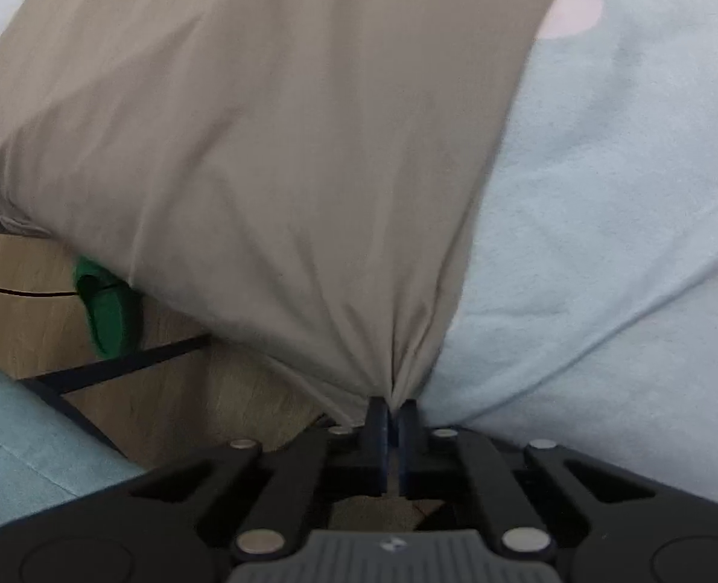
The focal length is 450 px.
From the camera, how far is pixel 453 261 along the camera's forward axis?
0.166m

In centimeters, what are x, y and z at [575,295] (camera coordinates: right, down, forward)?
(8.0, 0.1, 15.4)

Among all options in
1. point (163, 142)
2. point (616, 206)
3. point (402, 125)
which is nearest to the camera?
point (616, 206)

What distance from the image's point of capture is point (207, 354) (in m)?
1.063

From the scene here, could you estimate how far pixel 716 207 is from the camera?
142mm

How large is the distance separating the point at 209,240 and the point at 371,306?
0.080m

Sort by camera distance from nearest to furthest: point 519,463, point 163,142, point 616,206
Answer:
point 519,463 → point 616,206 → point 163,142

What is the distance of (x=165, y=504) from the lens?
0.063 meters

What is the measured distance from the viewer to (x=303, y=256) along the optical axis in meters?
0.181

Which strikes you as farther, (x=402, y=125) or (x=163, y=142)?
(x=163, y=142)

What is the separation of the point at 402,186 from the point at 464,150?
2.8cm

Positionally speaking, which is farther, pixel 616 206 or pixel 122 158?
pixel 122 158

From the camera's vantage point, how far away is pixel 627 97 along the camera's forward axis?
0.514ft

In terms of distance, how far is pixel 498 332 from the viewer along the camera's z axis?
0.160m

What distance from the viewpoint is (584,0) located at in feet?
0.533

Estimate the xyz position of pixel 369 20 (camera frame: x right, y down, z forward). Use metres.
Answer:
(0.003, -0.124, 0.182)

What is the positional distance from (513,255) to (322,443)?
10.5 cm

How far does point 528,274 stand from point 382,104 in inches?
3.61

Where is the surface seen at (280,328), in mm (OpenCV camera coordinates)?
(-33, 15, 188)

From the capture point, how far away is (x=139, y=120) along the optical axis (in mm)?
206

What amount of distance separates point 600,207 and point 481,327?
0.067 metres

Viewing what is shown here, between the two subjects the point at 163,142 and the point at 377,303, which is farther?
the point at 163,142
